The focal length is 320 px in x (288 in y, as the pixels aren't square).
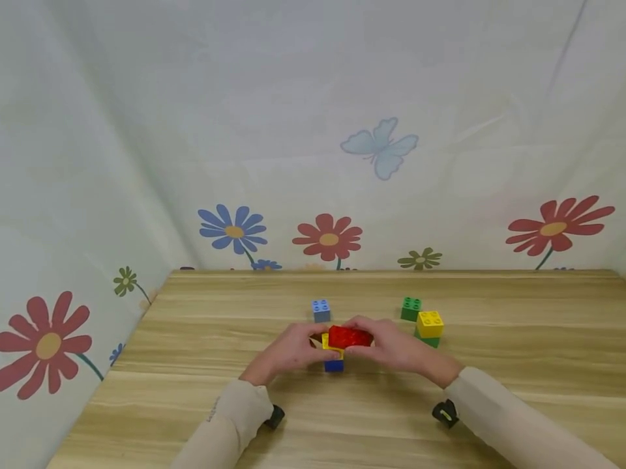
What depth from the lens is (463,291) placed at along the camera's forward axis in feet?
2.27

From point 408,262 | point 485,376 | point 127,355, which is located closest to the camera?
point 485,376

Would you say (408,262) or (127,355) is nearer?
(127,355)

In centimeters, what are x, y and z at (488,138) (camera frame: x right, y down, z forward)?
(27.7, -16.8, 53.0)

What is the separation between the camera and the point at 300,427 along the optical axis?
474 mm

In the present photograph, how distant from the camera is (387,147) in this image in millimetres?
550

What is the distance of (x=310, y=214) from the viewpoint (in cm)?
65.4

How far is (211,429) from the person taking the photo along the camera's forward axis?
0.40 metres

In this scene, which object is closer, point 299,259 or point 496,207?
point 496,207

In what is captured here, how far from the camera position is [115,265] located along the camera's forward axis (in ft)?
2.03

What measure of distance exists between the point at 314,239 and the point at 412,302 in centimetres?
24.0

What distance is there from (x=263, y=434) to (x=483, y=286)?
532mm

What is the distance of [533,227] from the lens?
64.6 centimetres

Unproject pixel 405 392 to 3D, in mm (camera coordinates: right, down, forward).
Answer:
(146, 281, 522)

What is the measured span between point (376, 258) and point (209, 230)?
38.3 cm

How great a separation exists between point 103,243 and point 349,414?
0.54 metres

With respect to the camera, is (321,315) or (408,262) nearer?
(321,315)

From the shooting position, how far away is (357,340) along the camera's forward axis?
503mm

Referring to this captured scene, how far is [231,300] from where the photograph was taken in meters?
0.70

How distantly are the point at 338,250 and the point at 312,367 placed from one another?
284 mm

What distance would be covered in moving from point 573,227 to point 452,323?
0.30m

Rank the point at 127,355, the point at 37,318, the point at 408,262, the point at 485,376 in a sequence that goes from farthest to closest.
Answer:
the point at 408,262 > the point at 127,355 > the point at 37,318 > the point at 485,376

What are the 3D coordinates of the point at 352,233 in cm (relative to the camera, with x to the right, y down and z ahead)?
(8.4, -0.3, 68.8)
